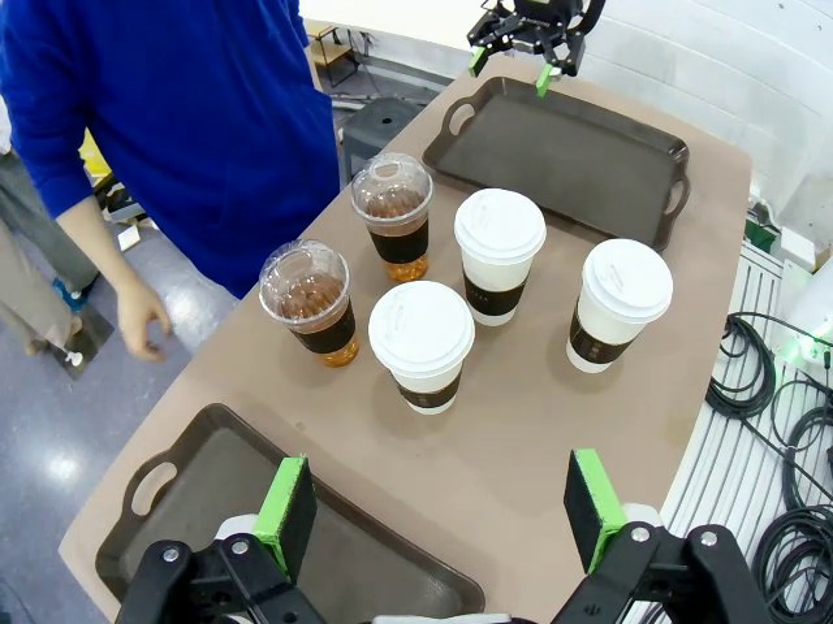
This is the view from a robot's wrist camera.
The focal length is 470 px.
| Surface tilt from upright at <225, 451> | 89 degrees |
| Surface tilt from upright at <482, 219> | 87 degrees |
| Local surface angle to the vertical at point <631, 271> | 88 degrees |
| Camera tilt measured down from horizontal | 60 degrees |
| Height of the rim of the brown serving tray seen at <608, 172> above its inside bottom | 0.9 inches |
